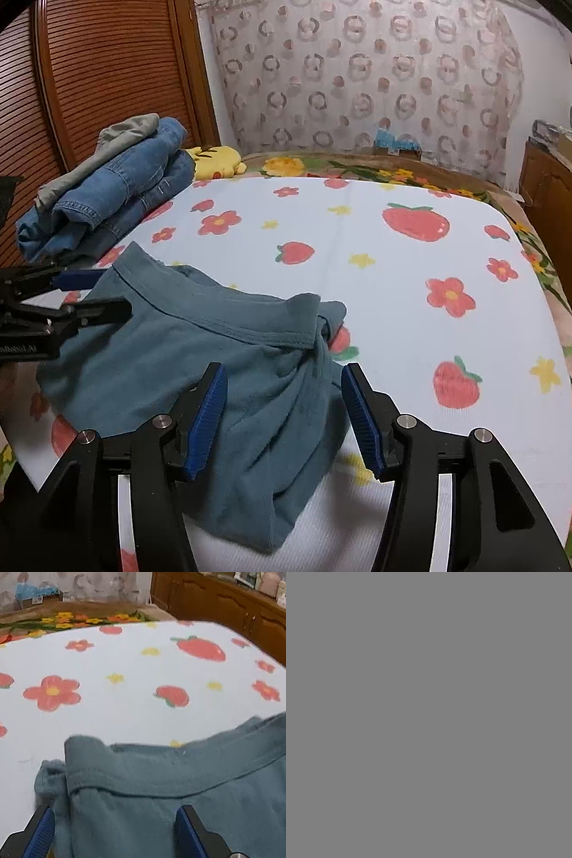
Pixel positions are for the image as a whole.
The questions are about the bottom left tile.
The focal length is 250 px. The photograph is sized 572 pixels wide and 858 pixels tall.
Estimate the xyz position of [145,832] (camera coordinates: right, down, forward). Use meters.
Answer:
(0.002, 0.056, 0.112)

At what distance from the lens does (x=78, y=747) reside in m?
0.133

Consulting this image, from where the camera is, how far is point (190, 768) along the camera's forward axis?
0.154 metres

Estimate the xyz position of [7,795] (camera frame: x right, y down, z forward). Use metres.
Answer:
(-0.086, 0.049, 0.137)

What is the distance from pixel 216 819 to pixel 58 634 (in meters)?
0.300

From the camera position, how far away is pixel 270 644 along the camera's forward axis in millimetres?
1298

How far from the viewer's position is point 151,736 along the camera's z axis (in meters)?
0.197

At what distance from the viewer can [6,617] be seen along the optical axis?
42.59 inches

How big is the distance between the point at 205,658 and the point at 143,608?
3.932 ft

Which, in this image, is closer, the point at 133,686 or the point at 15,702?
the point at 15,702

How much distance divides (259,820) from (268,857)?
0.025 metres

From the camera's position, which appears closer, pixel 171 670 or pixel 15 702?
pixel 15 702

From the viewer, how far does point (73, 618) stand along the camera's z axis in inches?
44.10

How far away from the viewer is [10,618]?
3.547 feet

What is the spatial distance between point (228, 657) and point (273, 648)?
46.32 inches

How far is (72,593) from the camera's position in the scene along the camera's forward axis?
1.807 meters

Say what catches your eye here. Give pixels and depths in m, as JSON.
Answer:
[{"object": "strawberry sheet", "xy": [105, 704], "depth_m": 0.219}, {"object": "crumpled teal cotton pants", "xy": [161, 801], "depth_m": 0.127}, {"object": "strawberry-print bed sheet", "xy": [121, 680], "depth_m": 0.251}]
